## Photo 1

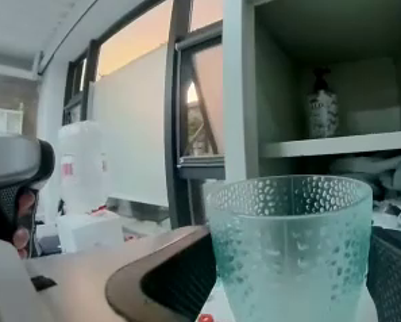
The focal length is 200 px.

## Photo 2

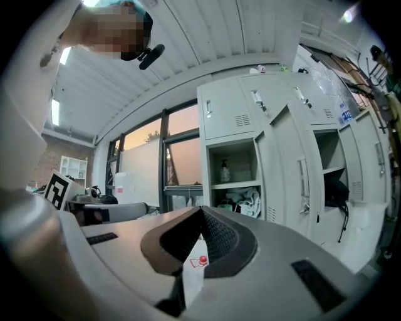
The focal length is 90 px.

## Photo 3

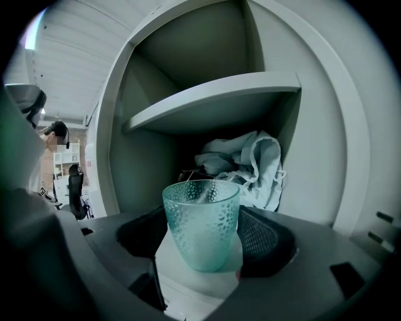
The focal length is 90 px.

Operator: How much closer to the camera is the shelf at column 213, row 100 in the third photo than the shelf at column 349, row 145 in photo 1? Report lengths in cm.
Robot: 10.3 centimetres.
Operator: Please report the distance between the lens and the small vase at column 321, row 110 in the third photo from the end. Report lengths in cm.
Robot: 36.4 centimetres.
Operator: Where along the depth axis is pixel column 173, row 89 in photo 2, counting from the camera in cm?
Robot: 134.0 centimetres.
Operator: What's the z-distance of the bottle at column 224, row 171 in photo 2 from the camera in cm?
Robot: 66.1 centimetres.
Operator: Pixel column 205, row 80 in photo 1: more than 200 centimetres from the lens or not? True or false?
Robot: False.
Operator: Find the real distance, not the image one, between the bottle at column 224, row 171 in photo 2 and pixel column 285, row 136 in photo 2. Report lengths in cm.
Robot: 47.4 centimetres.
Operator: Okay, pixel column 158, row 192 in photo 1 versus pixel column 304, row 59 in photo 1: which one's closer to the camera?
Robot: Pixel column 304, row 59 in photo 1.
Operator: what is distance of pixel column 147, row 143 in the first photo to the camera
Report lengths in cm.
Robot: 162.2 centimetres.
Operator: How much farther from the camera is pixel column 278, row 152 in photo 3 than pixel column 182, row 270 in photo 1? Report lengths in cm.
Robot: 4.2 centimetres.
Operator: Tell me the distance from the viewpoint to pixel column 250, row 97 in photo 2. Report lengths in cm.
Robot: 44.5 centimetres.
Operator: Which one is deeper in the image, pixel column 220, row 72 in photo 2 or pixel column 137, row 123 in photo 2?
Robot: Pixel column 137, row 123 in photo 2.
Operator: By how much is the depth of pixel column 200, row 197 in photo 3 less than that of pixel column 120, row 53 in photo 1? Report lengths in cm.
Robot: 196.5 centimetres.
